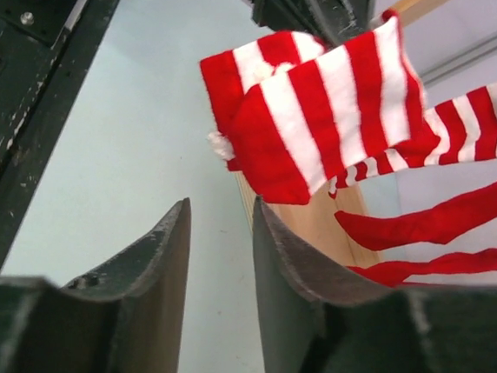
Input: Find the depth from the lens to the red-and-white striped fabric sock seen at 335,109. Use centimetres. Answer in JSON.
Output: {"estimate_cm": 19.1}
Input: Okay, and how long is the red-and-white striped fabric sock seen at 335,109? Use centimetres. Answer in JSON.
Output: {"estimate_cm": 10.2}
